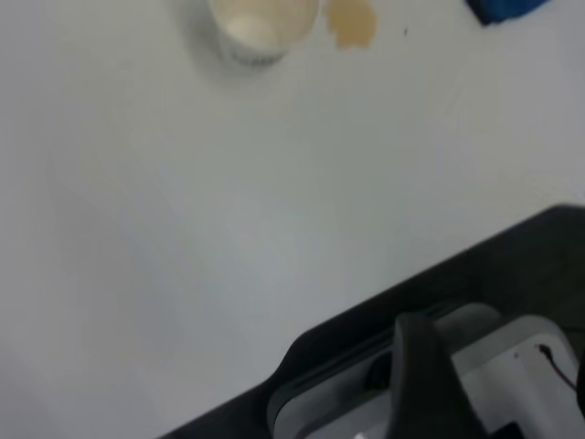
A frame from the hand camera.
The distance between the camera and the spot at pixel <484, 193> comes out to 24 in.
Measured from the camera, the spot at pixel <163, 383> is 21 in away.
Taking depth into account, the spot at pixel <163, 383> and the spot at pixel <240, 120> are 10 in apart.
Of the spot at pixel <377, 228> and the spot at pixel <542, 308>, the one sitting further away is the spot at pixel <542, 308>.
